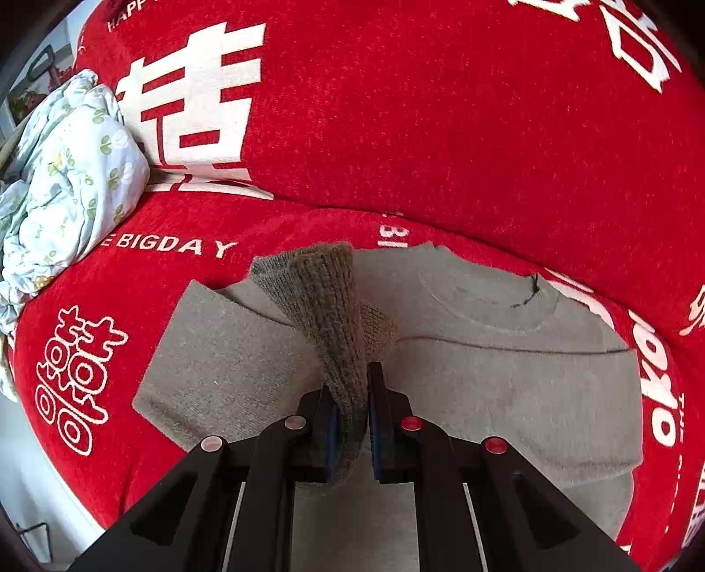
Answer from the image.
The z-distance from the camera to the red cover seen at (x=441, y=110) is 18.6 centimeters.
In terms of distance to the camera, between the spot at (x=489, y=173) and the spot at (x=489, y=302) the larger belongs to the spot at (x=489, y=302).
In camera coordinates, the spot at (x=155, y=231) has a depth of 29.3 centimeters.
The distance between the camera and the spot at (x=327, y=155) comes out to 25.5 centimeters.
Seen from the camera, the spot at (x=287, y=202) lies at a depth of 36.2 centimeters.
Of the spot at (x=286, y=429) and the spot at (x=374, y=191), the one with the larger depth is the spot at (x=374, y=191).
Straight-line distance, the red cover seen at (x=441, y=110) to the spot at (x=489, y=302): 18.6 centimeters.
